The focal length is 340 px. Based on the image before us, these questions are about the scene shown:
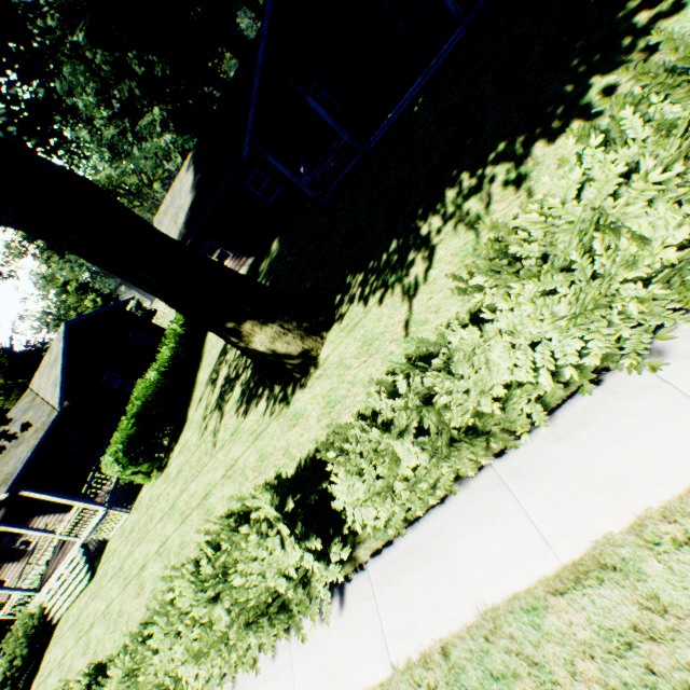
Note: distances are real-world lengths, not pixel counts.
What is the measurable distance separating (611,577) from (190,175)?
2476 centimetres

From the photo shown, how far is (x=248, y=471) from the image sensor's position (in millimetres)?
8758

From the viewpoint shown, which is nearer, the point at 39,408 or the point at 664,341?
the point at 664,341

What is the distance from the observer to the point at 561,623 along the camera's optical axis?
2918 millimetres

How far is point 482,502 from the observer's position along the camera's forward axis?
388 centimetres

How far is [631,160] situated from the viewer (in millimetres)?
3344

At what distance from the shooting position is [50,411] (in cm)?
1678

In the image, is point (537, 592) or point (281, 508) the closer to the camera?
point (537, 592)

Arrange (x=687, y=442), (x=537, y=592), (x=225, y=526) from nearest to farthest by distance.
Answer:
1. (x=687, y=442)
2. (x=537, y=592)
3. (x=225, y=526)

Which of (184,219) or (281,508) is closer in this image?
(281,508)

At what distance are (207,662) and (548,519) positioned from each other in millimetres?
5397

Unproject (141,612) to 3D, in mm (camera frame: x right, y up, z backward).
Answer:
(-5720, -7541, -9711)

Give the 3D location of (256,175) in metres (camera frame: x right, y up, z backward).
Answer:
(-7.07, 13.49, -27.41)

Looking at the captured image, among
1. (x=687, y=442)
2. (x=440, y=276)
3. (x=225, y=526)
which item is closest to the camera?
(x=687, y=442)

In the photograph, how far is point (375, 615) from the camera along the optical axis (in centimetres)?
423

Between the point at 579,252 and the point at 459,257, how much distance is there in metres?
3.19

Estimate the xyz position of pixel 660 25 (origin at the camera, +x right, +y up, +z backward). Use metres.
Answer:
(4.81, 4.88, -5.27)

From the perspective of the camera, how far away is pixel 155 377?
18.0 metres

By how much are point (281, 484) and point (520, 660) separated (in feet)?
12.5

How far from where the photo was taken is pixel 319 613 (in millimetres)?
4887

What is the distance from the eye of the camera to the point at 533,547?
131 inches

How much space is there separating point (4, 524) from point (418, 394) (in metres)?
19.4

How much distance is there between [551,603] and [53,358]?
2495cm
